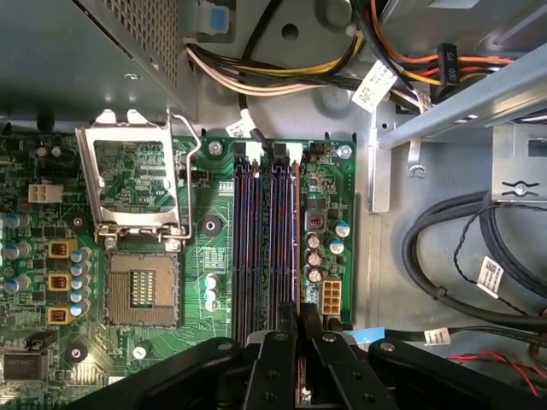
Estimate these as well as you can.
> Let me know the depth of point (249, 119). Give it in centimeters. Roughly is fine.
19 centimeters
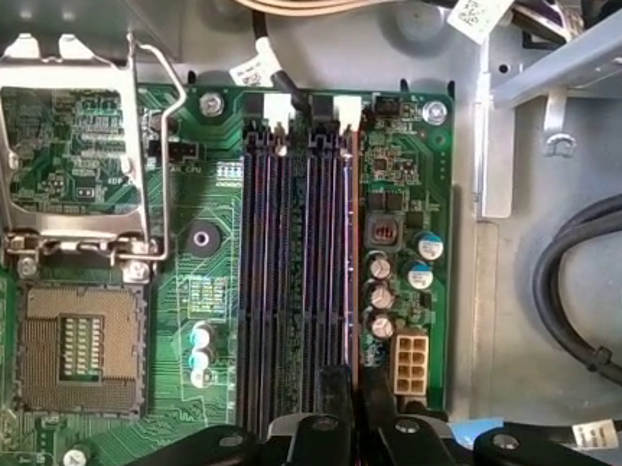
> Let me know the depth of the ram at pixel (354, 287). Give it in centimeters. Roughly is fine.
18 centimeters
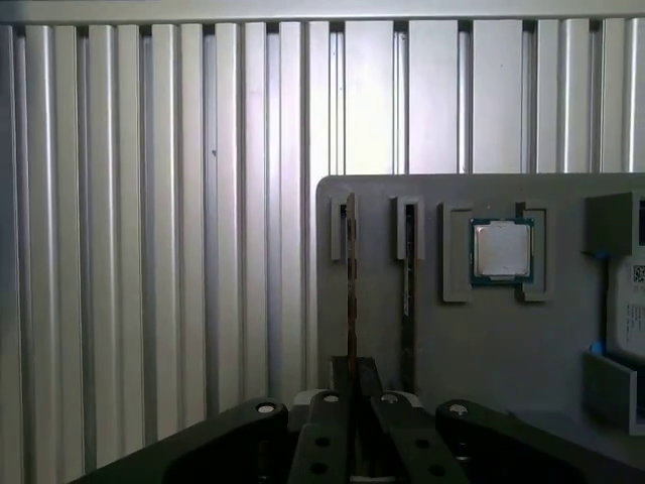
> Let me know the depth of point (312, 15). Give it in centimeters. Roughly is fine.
24 centimeters
